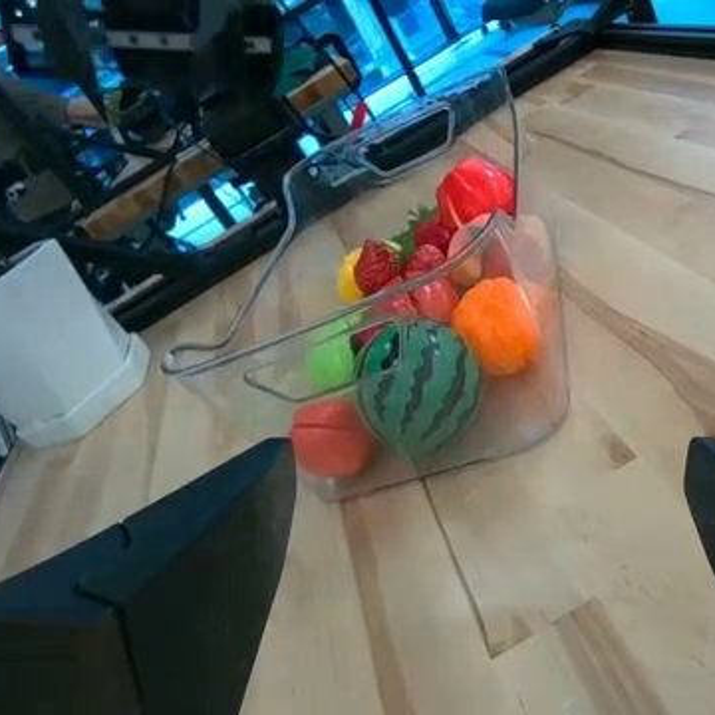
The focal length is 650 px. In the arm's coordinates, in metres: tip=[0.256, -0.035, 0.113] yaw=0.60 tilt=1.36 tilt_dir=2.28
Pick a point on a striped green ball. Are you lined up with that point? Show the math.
Striped green ball: pixel (418, 382)
Spot straight below the gripper: below the picture
Gap right in the picture ~ -0.064 m
Gap up in the picture ~ 0.151 m
Picture right, in the arm's axes = (cos(yaw), sin(yaw)) = (cos(0.60), sin(0.60)) = (0.825, 0.565)
Picture up, in the arm's axes = (-sin(yaw), cos(yaw)) = (-0.565, 0.825)
Move = gap right * picture right + gap up * picture up = -0.064 * (0.825, 0.565) + 0.151 * (-0.565, 0.825) = (-0.138, 0.088) m
New position = tip + move = (0.256, -0.035) + (-0.138, 0.088) = (0.118, 0.053) m
Length of the move = sqrt((-0.138)**2 + 0.088**2) = 0.164 m
Lined up (within 0.02 m)? 0.164 >= 0.02, so no
